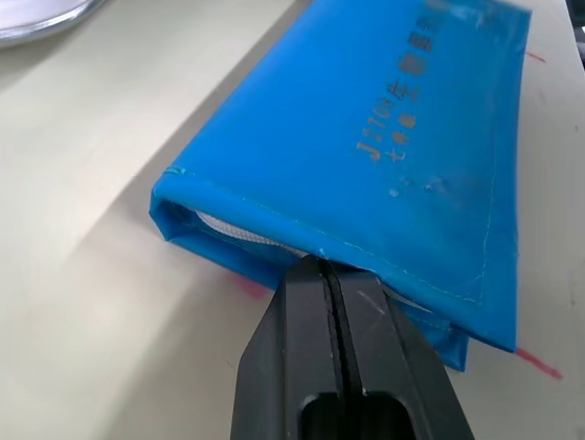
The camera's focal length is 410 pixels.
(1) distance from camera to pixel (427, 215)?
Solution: It's roughly 10.1cm from the lens.
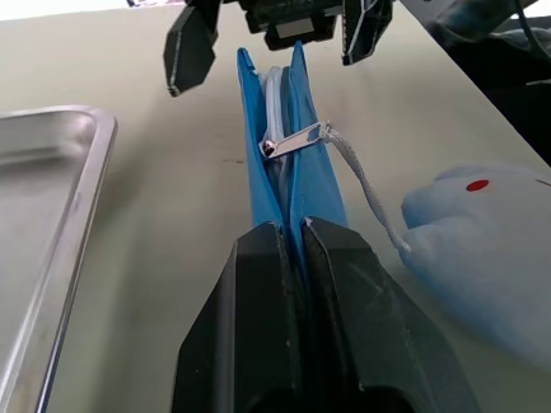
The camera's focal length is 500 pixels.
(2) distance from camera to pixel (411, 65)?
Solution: It's roughly 38.6cm from the lens.
